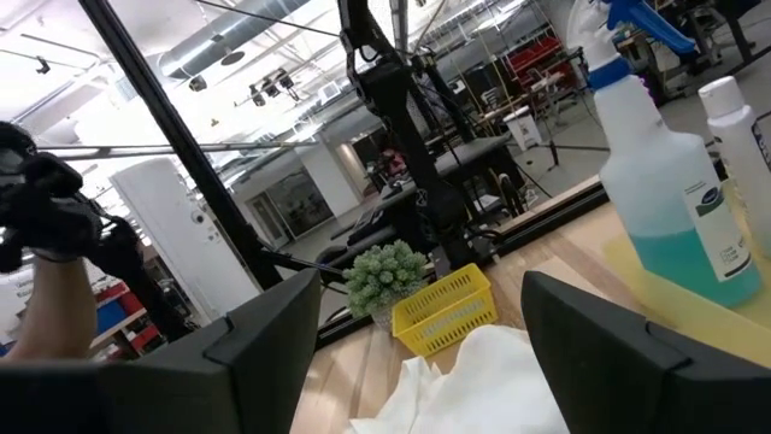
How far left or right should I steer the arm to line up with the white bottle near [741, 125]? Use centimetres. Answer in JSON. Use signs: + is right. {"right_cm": 30.8}
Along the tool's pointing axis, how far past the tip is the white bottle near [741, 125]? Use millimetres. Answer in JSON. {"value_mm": 262}
